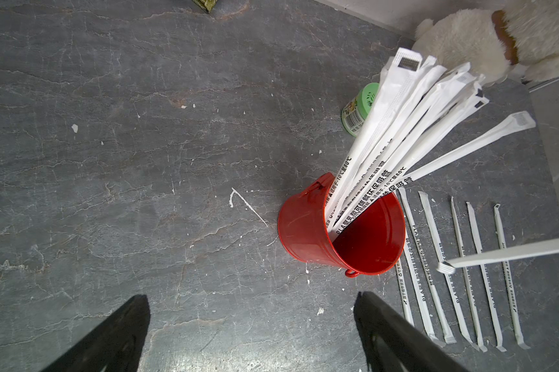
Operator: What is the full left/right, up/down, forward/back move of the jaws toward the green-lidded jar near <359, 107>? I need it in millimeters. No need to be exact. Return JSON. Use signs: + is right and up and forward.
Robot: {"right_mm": 162, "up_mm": 37, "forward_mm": 282}
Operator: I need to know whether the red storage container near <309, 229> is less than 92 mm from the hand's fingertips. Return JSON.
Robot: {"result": false}
